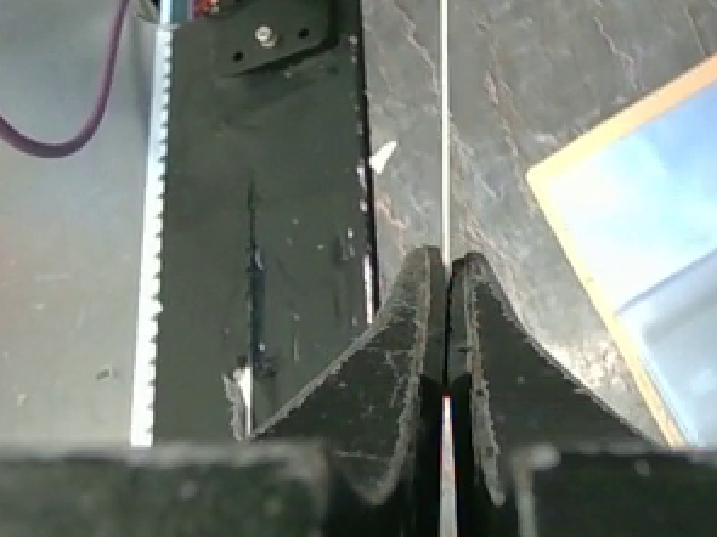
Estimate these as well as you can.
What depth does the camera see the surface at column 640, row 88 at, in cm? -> Roughly 39.2 centimeters
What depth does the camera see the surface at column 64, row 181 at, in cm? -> Roughly 54.2 centimeters
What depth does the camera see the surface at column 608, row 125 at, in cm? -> Roughly 39.0 centimeters
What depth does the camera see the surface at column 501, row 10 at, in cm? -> Roughly 44.0 centimeters
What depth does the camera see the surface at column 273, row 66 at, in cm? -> Roughly 49.3 centimeters
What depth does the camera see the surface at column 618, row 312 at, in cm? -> Roughly 36.0 centimeters
